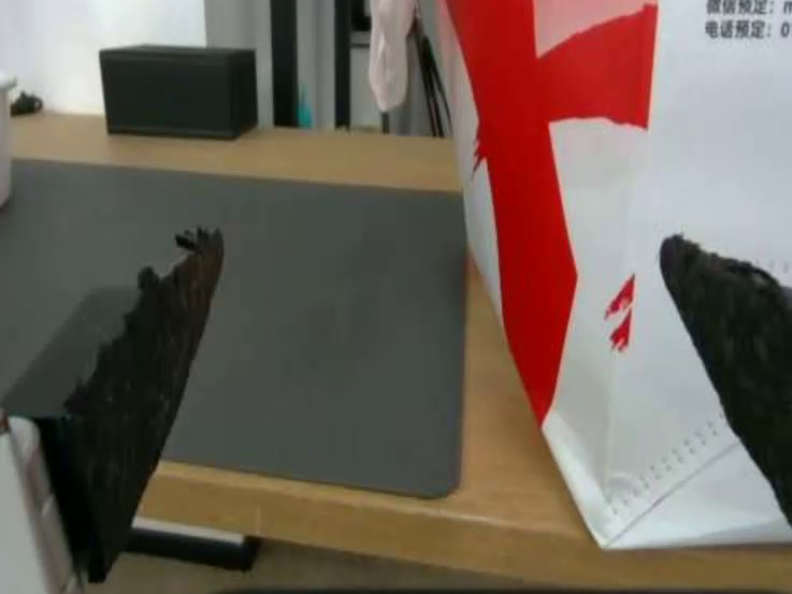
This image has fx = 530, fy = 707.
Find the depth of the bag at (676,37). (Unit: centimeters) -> Around 18.8 centimeters.
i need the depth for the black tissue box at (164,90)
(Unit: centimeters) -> About 79.2 centimeters.
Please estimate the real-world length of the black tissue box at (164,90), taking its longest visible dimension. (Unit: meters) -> close to 0.227 meters
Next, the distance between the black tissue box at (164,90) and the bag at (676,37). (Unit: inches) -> About 30.1 inches, straight-line.
